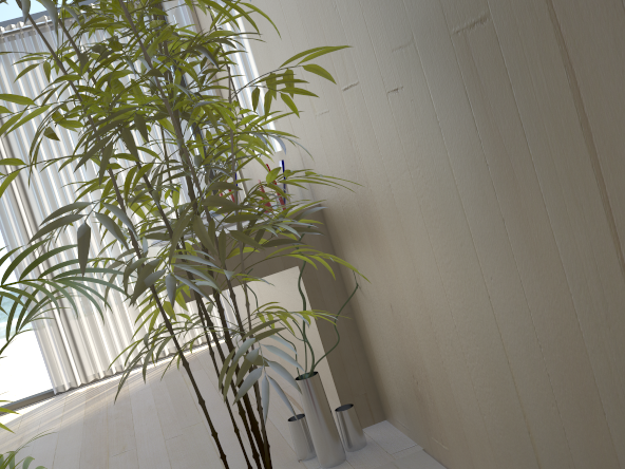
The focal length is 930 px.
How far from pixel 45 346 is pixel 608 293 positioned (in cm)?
446

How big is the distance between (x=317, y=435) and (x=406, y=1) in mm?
1537

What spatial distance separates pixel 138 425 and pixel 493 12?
10.3 feet

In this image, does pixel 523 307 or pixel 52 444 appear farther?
pixel 52 444

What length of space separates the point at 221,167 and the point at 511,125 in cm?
59

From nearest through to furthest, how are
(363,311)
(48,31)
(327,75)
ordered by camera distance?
(327,75)
(363,311)
(48,31)

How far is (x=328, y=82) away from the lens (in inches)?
101

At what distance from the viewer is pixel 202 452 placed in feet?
11.4

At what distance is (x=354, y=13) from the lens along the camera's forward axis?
7.08 ft

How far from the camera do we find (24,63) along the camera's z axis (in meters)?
5.29

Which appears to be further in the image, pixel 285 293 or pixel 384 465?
pixel 285 293

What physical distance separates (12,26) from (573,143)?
4525 millimetres

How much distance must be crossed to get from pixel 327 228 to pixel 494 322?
1.28 m

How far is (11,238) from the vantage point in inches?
209

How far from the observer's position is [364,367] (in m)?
3.18

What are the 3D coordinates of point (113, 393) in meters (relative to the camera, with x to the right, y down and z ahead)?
(-1.07, 0.85, 5.06)

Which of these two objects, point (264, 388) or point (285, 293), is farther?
point (285, 293)

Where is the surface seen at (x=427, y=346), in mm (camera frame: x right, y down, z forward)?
(300, 294, 2448)

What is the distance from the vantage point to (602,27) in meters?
1.21

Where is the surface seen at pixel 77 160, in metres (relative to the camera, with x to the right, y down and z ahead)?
(-1.35, -0.43, 5.37)

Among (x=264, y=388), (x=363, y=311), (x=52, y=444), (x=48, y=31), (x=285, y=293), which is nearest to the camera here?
(x=264, y=388)

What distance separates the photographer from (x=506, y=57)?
4.90 ft

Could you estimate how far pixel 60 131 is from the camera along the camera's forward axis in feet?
17.7
